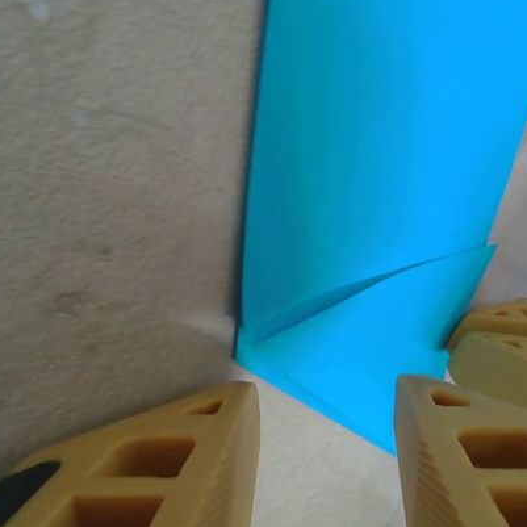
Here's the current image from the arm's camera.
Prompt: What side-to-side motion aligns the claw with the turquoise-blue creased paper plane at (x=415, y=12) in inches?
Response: It's 0.7 inches right.

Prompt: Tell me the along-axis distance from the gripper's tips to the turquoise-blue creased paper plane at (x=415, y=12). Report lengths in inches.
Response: 1.3 inches more.

